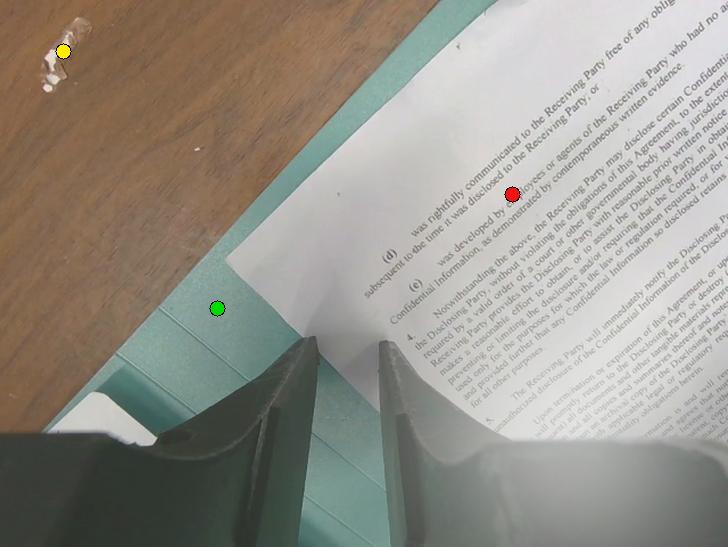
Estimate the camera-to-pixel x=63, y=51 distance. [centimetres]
12.6 cm.

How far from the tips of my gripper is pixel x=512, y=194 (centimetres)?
7.4 cm.

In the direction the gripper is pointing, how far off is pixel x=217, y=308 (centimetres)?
0.9 cm.

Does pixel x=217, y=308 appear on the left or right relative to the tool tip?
Left.

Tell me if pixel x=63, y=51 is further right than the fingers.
Nope.

